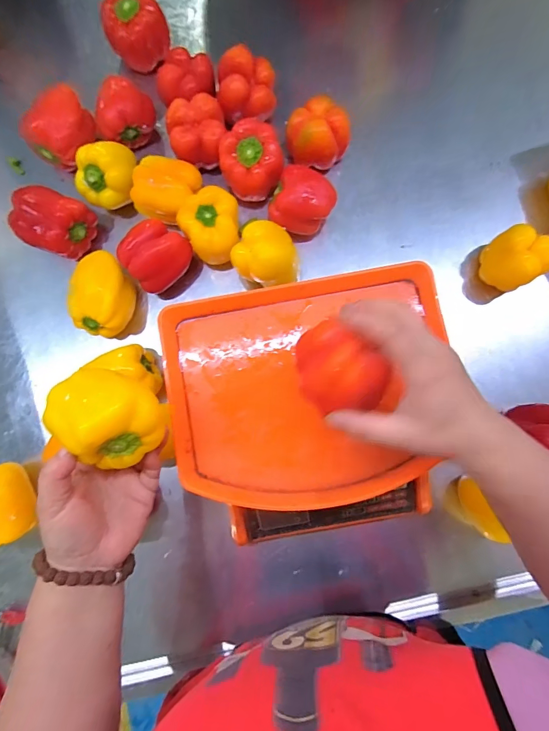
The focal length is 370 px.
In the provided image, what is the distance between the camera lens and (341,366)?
261 mm

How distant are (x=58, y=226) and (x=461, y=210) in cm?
54.2

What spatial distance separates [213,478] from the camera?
373mm

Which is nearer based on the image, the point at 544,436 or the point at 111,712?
the point at 111,712

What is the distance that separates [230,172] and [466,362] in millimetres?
406

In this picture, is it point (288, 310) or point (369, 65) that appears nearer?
point (288, 310)

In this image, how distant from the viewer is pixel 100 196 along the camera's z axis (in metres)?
0.50

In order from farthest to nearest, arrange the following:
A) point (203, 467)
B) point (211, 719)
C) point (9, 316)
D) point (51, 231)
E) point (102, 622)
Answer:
1. point (9, 316)
2. point (51, 231)
3. point (203, 467)
4. point (102, 622)
5. point (211, 719)

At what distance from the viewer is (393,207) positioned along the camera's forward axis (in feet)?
1.74

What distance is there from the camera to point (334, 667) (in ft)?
0.81

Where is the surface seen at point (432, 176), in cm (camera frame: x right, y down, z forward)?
(22.4, -26.8, 53.1)

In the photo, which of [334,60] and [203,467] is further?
[334,60]

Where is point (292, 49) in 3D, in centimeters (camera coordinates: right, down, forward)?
(3.5, -60.4, 71.4)

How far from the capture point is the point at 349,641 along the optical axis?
0.913 feet

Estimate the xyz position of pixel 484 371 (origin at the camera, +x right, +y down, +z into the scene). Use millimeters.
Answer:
(282, 8, 502)

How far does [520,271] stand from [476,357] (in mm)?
122

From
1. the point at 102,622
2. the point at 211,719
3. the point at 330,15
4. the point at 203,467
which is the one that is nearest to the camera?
the point at 211,719

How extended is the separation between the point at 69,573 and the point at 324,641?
20.5 centimetres

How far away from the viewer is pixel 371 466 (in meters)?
0.36

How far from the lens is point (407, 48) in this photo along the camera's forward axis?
2.321ft

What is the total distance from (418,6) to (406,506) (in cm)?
85.1

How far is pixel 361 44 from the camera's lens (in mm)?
713

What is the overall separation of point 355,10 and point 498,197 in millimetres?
465
